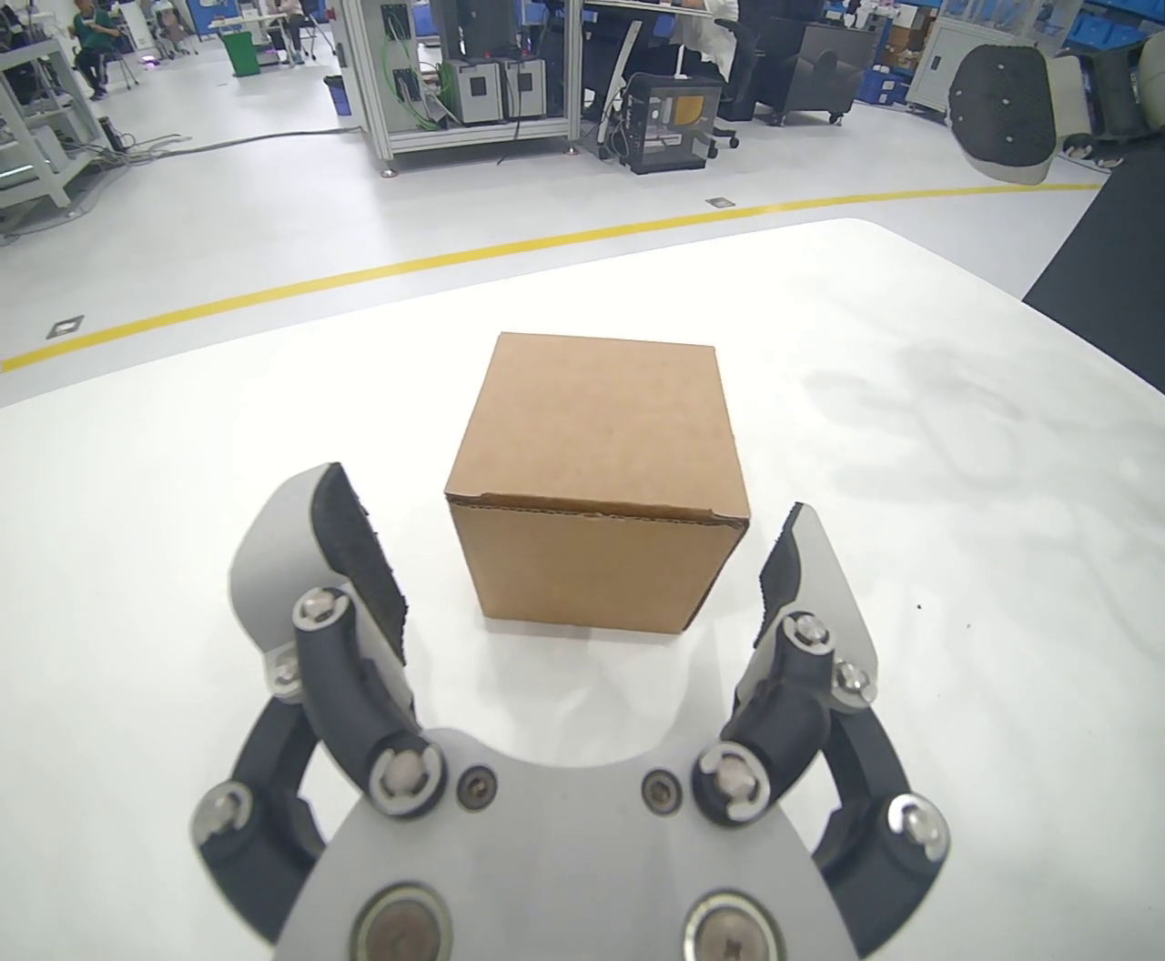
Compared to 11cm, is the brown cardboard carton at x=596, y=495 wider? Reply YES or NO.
NO

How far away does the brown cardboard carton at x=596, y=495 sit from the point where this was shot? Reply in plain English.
Roughly 11.4cm from the viewpoint.

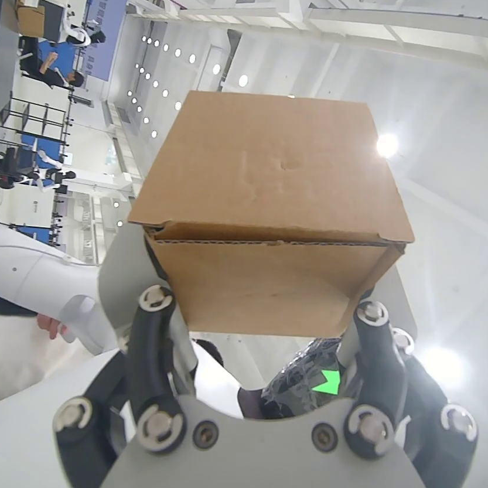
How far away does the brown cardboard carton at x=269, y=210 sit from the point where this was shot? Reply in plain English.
Roughly 8.1cm from the viewpoint.

